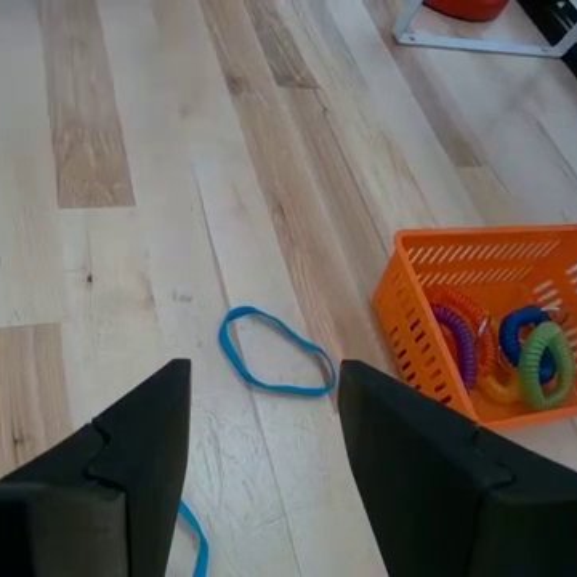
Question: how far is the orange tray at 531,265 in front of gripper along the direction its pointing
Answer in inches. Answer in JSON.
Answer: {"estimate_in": 9.2}

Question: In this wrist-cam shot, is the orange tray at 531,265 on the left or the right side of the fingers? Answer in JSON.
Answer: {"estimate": "right"}

